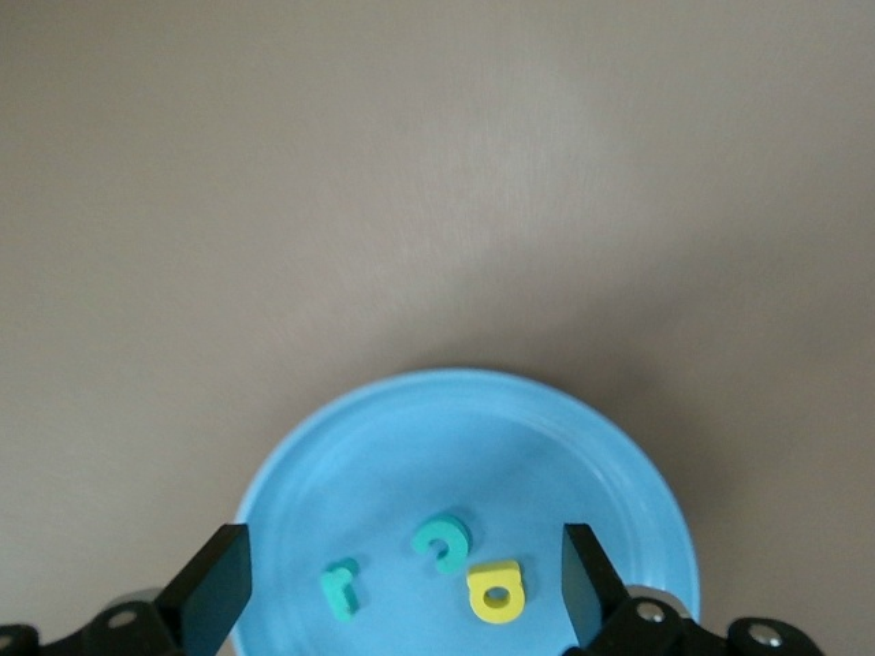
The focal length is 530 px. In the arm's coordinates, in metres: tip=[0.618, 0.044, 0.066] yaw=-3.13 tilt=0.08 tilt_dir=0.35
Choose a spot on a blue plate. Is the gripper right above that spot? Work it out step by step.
Blue plate: pixel (494, 450)
Going straight down, the gripper lands at: (431, 455)
Gap right in the picture ≈ 0.027 m
Gap up in the picture ≈ 0.003 m
Picture right, in the arm's axes = (cos(yaw), sin(yaw)) = (cos(-3.13), sin(-3.13)) = (-1.000, -0.012)
Picture up, in the arm's axes = (-sin(yaw), cos(yaw)) = (0.012, -1.000)
Move = gap right · picture right + gap up · picture up = 0.027 · (-1.000, -0.012) + 0.003 · (0.012, -1.000) = (-0.027, -0.003) m
Goal = tip + move = (0.618, 0.044) + (-0.027, -0.003) = (0.591, 0.041) m
Distance to move = √((-0.027)² + (-0.003)²) = 0.027 m
Lined up (within 0.02 m)? 0.027 ≥ 0.02, so no
